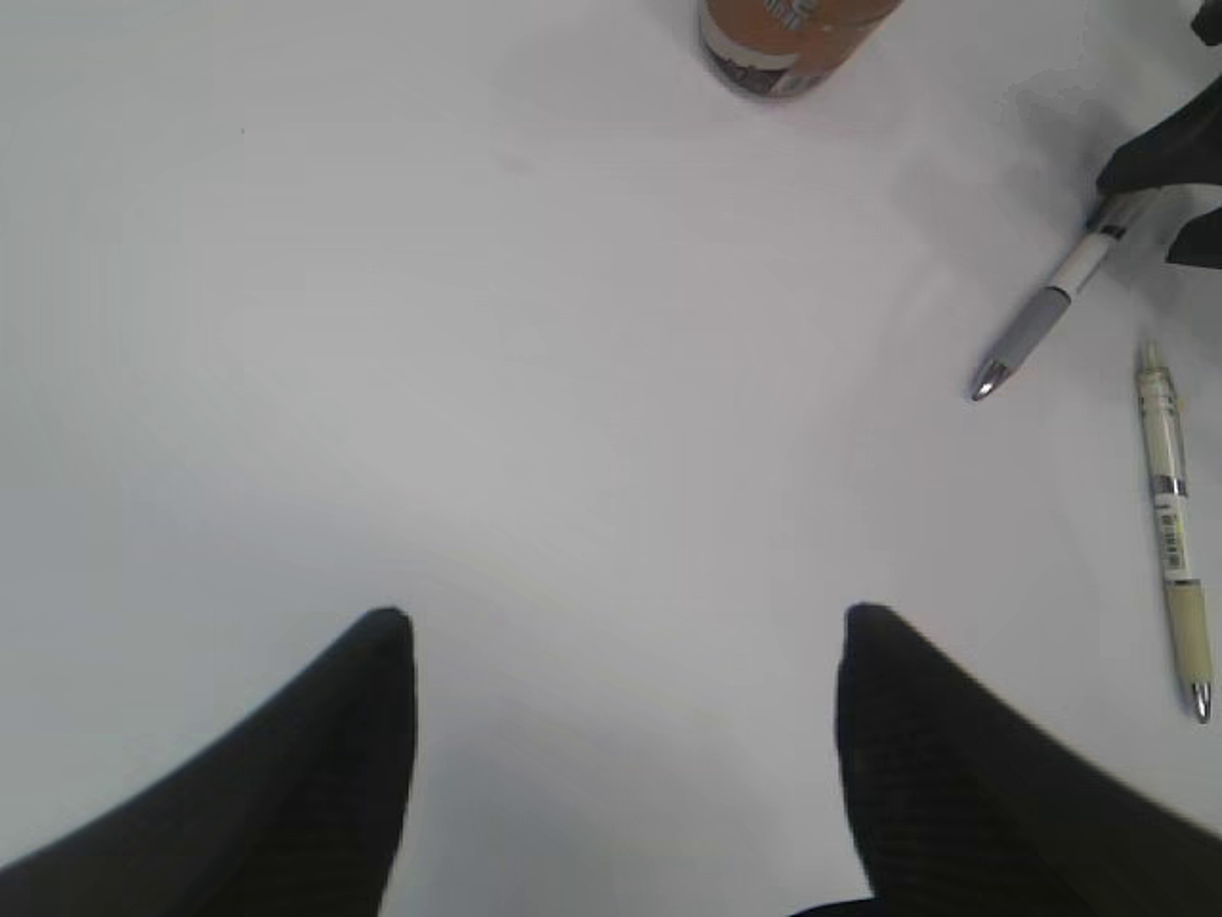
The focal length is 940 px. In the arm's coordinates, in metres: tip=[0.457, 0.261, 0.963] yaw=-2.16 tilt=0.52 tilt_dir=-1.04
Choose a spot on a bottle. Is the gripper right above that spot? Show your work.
Bottle: pixel (774, 48)
Where the gripper would land: (480, 578)
Gap right in the image: about 0.088 m
Gap up in the image: about 0.172 m
Image right, in the arm's axes = (cos(yaw), sin(yaw)) = (cos(-2.16), sin(-2.16)) = (-0.556, -0.831)
Image up, in the arm's axes = (-sin(yaw), cos(yaw)) = (0.831, -0.556)
Move = gap right * image right + gap up * image up = 0.088 * (-0.556, -0.831) + 0.172 * (0.831, -0.556) = (0.094, -0.169) m
Target = tip + move = (0.457, 0.261) + (0.094, -0.169) = (0.551, 0.092) m
Distance to move = sqrt(0.094^2 + (-0.169)^2) = 0.193 m
Lined up (within 0.02 m)? 0.193 >= 0.02, so no
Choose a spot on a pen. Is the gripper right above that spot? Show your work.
Pen: pixel (1156, 390)
Where the gripper would land: (480, 578)
Gap right in the image: about 0.254 m
Gap up in the image: about 0.070 m
Image right, in the arm's axes = (cos(yaw), sin(yaw)) = (cos(-2.16), sin(-2.16)) = (-0.556, -0.831)
Image up, in the arm's axes = (-sin(yaw), cos(yaw)) = (0.831, -0.556)
Move = gap right * image right + gap up * image up = 0.254 * (-0.556, -0.831) + 0.070 * (0.831, -0.556) = (-0.083, -0.250) m
Target = tip + move = (0.457, 0.261) + (-0.083, -0.250) = (0.374, 0.011) m
Distance to move = sqrt((-0.083)^2 + (-0.250)^2) = 0.263 m
Lined up (within 0.02 m)? 0.263 >= 0.02, so no
